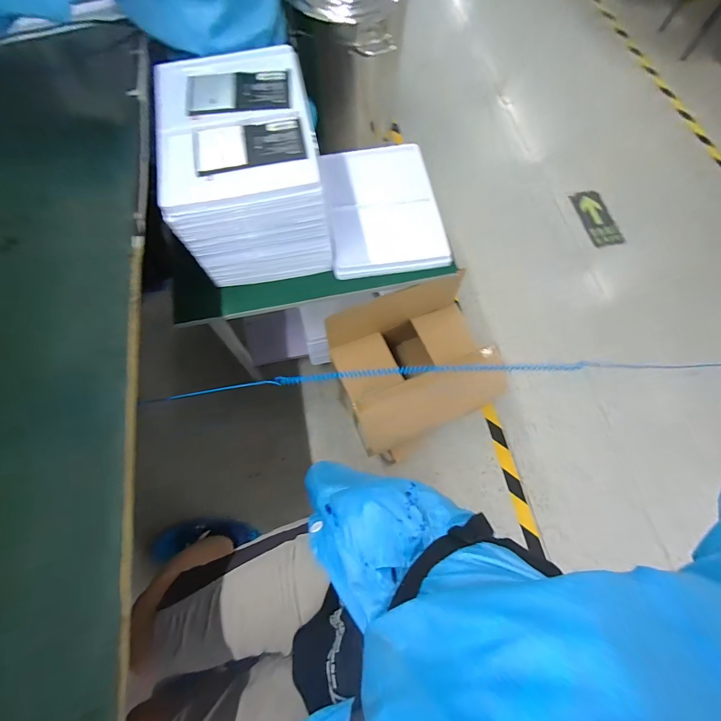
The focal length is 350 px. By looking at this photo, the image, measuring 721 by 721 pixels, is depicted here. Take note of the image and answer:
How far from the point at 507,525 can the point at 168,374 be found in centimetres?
111.4

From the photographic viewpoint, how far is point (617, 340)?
1.29 m

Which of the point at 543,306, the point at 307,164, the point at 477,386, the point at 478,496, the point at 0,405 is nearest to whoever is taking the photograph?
the point at 307,164

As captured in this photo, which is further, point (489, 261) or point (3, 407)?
point (489, 261)

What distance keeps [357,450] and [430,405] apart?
27.7 centimetres

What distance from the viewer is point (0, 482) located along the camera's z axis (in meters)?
0.66

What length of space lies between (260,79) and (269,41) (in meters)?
0.23

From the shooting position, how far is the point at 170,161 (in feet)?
1.76

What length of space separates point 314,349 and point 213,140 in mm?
549

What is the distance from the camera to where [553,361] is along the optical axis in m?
1.34

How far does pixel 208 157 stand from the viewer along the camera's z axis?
0.55 m

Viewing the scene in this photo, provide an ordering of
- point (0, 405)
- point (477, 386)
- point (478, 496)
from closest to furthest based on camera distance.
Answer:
point (0, 405), point (478, 496), point (477, 386)

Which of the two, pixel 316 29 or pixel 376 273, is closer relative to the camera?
pixel 376 273

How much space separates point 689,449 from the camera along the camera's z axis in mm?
1079

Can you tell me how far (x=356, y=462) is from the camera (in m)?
1.02

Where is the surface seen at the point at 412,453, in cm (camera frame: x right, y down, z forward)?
(15.9, 28.4, 105.7)

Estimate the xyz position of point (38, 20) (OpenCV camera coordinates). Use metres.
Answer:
(-0.461, -0.486, 0.496)

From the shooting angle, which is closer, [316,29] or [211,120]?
[211,120]

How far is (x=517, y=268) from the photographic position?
1.38m

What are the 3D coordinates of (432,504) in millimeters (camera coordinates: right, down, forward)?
(100, 199, 480)

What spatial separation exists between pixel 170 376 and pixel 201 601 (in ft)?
2.46

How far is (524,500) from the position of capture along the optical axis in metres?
1.04

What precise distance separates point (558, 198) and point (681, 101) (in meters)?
1.02
